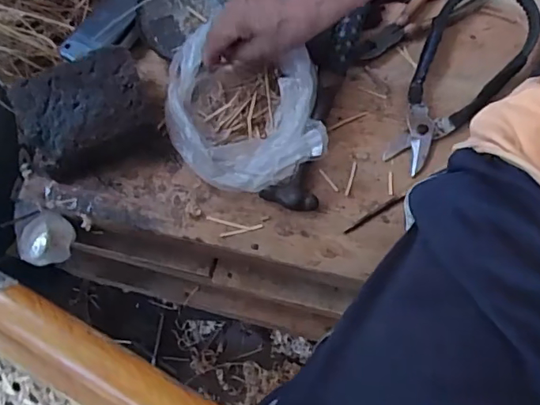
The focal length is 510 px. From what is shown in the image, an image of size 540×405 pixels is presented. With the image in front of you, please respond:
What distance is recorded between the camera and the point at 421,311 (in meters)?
0.30

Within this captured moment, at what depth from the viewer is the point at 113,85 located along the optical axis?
1.564 ft

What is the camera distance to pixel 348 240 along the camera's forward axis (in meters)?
0.47

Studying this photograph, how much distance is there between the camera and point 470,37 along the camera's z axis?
53.4 cm

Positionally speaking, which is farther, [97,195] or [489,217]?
[97,195]

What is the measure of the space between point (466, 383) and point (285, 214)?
9.32 inches

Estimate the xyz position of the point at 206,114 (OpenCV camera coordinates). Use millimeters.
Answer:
(-64, -89, 514)

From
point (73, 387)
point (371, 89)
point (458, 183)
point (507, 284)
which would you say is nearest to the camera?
point (73, 387)

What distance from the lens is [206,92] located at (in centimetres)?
52.3

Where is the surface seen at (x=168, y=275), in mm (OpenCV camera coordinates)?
(-118, 85, 589)

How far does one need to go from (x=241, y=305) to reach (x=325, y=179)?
18.6 cm

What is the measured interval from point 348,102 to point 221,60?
0.437 ft

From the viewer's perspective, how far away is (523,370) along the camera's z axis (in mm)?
284

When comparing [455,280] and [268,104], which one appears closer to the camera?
[455,280]

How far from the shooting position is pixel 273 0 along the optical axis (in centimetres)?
42.3

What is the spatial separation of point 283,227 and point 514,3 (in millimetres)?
340

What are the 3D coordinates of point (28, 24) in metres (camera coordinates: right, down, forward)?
(-0.323, -0.237, 0.677)

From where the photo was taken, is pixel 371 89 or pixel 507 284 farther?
pixel 371 89

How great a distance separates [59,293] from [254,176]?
48.7 centimetres

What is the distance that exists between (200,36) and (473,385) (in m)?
0.38

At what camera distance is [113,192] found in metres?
0.50

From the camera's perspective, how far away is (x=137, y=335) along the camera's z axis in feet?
2.52

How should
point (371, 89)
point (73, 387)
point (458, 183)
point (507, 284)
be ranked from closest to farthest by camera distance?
point (73, 387), point (507, 284), point (458, 183), point (371, 89)
